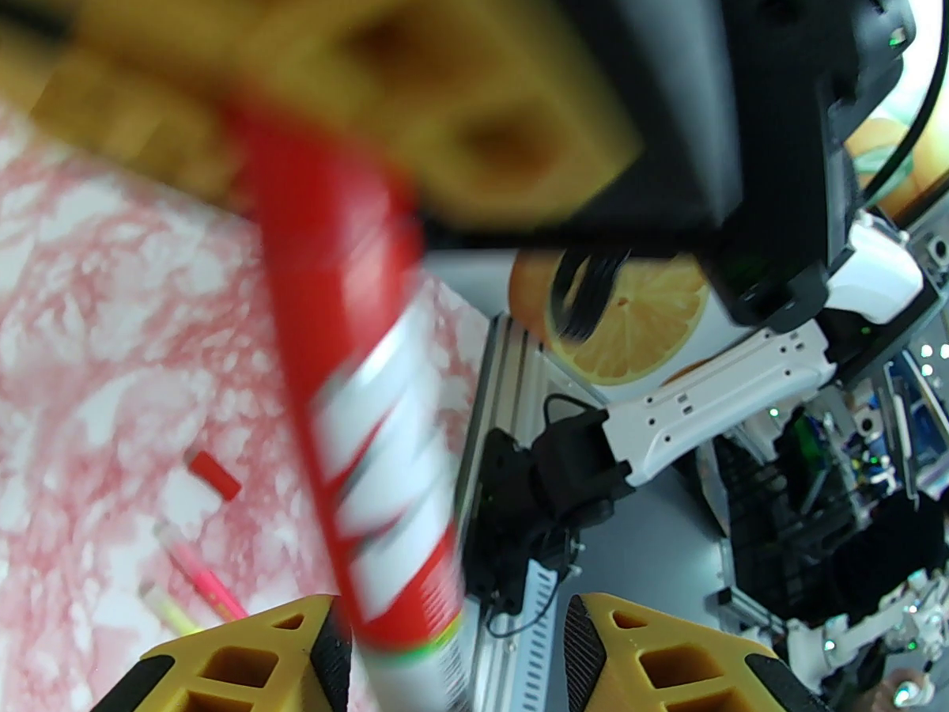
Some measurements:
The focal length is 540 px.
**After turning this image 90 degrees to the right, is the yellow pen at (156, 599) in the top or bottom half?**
top

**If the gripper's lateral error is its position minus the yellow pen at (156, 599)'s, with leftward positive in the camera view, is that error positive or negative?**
negative

